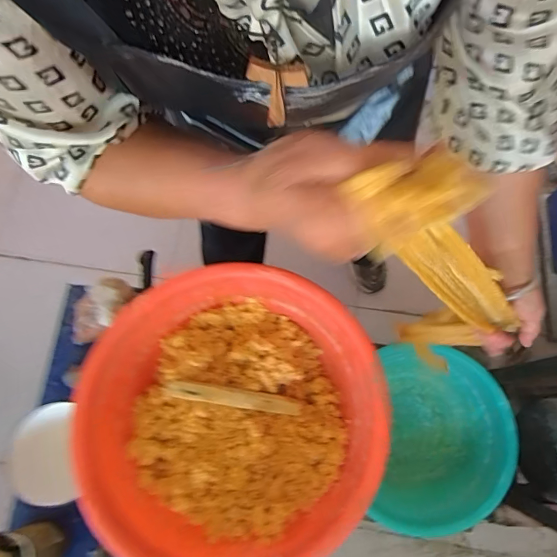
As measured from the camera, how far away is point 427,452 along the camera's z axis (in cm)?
101.7

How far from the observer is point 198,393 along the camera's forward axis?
0.575m

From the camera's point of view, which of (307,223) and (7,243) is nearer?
(307,223)

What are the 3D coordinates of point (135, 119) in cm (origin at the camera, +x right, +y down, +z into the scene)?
(-10.6, -11.9, 31.3)

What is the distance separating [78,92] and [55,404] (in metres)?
0.668

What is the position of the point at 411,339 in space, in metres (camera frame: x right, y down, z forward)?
(0.223, 0.102, 0.617)

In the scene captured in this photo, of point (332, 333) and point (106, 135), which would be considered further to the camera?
point (332, 333)

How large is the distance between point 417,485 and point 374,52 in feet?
3.471

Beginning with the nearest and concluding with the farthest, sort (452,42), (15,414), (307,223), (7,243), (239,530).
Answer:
(307,223) → (452,42) → (239,530) → (15,414) → (7,243)

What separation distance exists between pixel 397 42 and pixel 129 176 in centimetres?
20.8

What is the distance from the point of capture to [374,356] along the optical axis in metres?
0.544

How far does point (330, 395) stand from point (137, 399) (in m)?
0.317

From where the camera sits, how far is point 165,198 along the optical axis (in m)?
0.296

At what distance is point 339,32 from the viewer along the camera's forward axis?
210 mm

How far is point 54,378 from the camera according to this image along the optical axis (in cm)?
75.1

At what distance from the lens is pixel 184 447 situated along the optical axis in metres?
0.590

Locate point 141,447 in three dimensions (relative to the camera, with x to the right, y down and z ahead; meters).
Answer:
(-0.197, 0.248, 0.567)

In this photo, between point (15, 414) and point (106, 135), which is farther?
point (15, 414)

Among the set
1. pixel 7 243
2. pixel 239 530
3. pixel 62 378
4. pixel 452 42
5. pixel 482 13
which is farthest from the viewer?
pixel 7 243

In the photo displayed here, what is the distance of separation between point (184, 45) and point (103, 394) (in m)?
0.502

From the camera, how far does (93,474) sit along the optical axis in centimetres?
52.9

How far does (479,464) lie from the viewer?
931 millimetres

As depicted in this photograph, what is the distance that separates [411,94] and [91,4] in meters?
0.492
